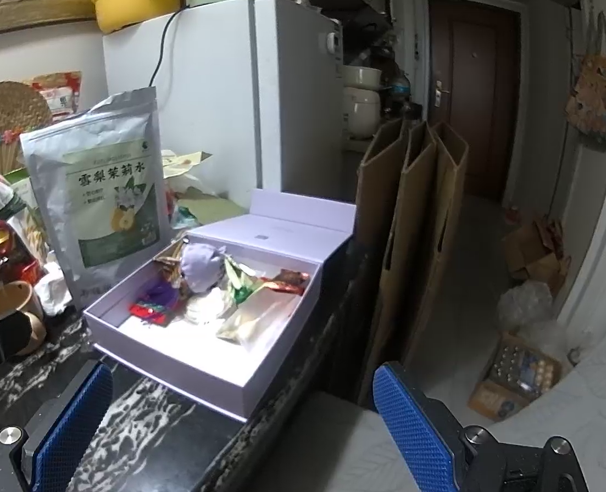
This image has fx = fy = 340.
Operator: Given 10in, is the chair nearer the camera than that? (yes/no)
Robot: not in frame
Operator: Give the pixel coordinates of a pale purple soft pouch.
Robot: (199, 266)
